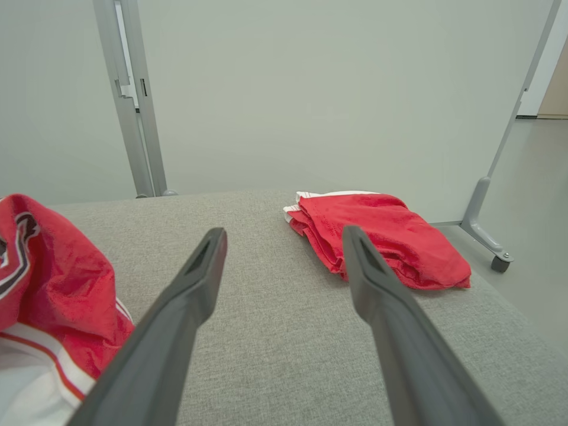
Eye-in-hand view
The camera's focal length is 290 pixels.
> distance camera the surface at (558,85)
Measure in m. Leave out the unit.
2.899
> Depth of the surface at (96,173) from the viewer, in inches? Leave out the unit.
26.2
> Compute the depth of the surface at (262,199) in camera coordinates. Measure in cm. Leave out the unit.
45.0
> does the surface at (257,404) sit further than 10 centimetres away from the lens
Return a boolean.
True
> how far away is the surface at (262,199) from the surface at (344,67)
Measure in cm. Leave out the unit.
42.7
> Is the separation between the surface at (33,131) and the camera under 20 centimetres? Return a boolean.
False
